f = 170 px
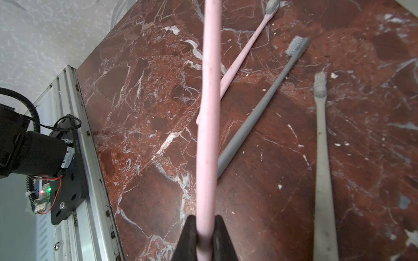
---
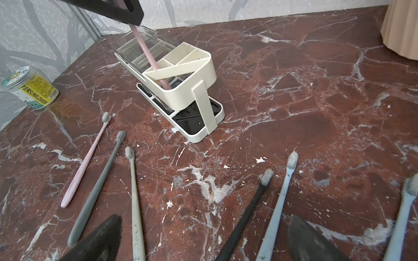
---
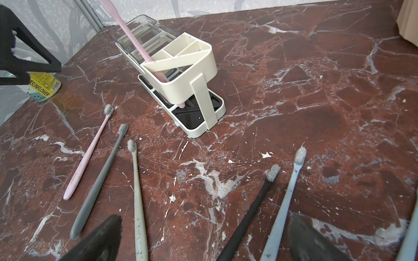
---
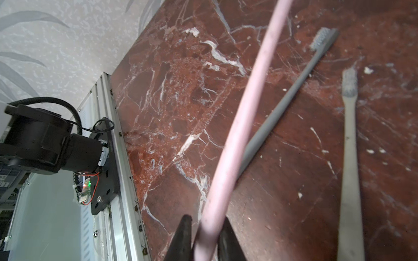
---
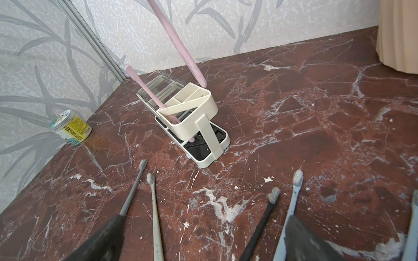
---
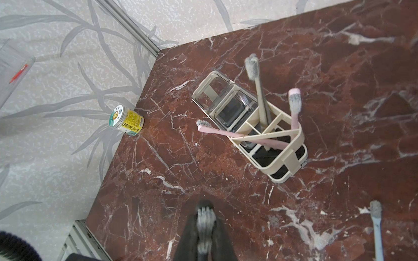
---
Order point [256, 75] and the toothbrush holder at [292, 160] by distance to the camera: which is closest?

point [256, 75]

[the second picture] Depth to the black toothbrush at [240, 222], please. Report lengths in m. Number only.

0.209

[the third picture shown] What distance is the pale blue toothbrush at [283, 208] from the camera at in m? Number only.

0.198

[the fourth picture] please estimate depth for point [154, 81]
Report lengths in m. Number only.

0.336

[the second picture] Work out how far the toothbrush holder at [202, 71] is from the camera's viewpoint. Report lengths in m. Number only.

0.215

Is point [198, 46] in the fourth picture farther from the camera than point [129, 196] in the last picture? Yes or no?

No.

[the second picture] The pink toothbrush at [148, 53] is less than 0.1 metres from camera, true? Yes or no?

No.

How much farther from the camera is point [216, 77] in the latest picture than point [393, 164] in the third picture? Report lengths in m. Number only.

0.176

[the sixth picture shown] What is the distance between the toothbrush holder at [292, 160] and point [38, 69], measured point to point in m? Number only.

0.715

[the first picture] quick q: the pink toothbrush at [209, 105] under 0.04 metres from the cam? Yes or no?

No.

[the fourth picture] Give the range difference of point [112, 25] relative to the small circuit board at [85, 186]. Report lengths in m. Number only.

0.145

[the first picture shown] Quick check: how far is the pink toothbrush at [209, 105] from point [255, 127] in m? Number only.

0.122

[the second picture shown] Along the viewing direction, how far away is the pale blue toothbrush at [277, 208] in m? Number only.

0.206

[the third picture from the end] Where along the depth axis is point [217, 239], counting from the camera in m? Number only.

0.082

